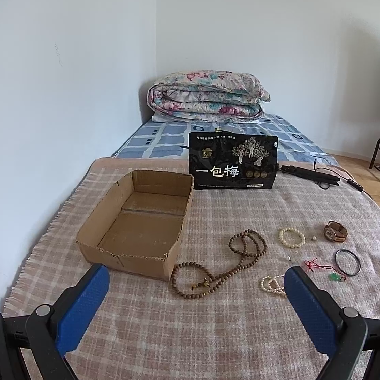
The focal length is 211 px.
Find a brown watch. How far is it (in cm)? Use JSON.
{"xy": [335, 230], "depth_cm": 41.6}
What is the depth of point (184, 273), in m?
0.34
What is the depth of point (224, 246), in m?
0.39
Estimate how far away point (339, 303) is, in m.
0.27
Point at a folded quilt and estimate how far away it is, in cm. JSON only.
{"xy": [207, 93], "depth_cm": 111.8}
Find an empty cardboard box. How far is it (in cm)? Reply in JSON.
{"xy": [139, 216], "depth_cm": 45.2}
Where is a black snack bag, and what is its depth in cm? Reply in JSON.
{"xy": [233, 161], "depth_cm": 52.5}
